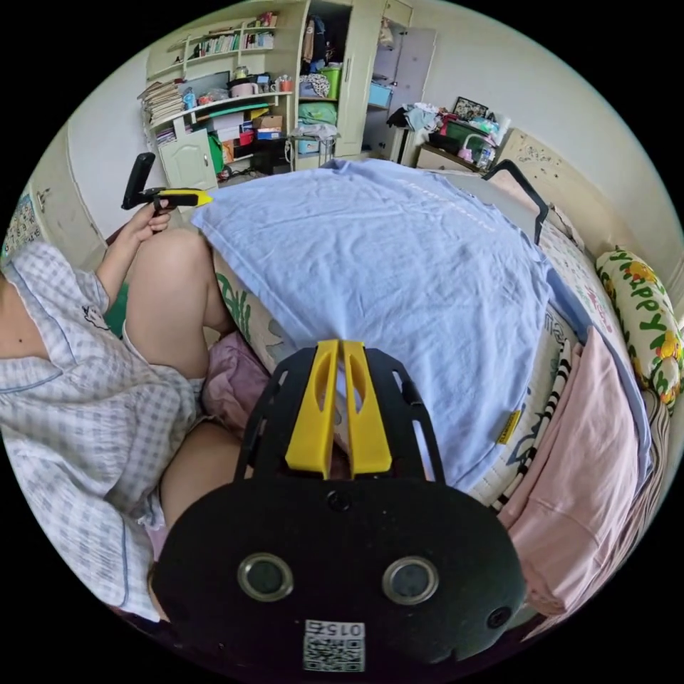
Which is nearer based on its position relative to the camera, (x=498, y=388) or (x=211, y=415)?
(x=498, y=388)

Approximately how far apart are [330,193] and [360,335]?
339 millimetres

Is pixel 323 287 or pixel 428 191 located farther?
pixel 428 191

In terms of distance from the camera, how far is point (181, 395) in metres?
0.311

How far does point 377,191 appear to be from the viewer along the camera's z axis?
376 mm

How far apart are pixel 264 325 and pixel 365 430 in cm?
26.4

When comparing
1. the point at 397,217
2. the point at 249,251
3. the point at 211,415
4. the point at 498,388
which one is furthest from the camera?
the point at 211,415

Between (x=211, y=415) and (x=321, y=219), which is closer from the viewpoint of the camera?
(x=321, y=219)

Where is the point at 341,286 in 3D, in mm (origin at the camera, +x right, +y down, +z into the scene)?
(-1, -69, 224)

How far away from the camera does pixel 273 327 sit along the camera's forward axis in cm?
27.5

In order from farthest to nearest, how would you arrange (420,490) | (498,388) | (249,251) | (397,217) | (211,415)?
(211,415) > (397,217) > (249,251) > (498,388) > (420,490)

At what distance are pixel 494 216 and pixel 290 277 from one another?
667 mm

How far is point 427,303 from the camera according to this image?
22.0cm

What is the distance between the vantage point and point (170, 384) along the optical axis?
29.7 cm

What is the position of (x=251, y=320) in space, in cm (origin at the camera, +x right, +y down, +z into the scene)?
(-15.5, -4.3, 31.9)

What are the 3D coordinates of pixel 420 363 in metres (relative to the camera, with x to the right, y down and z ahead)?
(0.078, 0.017, 0.190)

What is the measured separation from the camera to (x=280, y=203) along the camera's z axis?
0.309 m

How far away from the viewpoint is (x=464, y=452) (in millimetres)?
159

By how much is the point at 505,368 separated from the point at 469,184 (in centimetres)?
105.9

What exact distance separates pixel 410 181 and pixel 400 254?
434 mm

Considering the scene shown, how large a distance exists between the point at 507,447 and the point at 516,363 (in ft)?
0.338

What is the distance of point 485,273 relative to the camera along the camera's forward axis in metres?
0.269

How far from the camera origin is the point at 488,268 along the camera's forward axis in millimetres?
278
